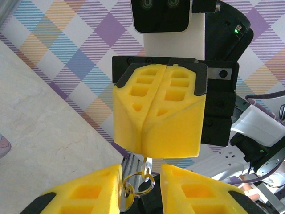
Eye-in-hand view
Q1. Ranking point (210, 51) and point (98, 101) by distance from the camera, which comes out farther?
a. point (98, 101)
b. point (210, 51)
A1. a

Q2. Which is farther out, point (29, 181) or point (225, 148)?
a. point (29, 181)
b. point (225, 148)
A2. b

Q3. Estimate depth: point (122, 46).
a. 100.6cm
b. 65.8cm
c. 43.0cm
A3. b

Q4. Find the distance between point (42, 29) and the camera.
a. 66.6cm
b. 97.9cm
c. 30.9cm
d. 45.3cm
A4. a

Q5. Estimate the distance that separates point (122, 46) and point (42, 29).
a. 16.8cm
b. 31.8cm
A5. b

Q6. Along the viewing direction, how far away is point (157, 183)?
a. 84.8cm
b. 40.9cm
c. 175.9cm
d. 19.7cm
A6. b

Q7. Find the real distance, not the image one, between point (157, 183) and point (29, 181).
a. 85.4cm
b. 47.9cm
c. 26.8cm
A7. c

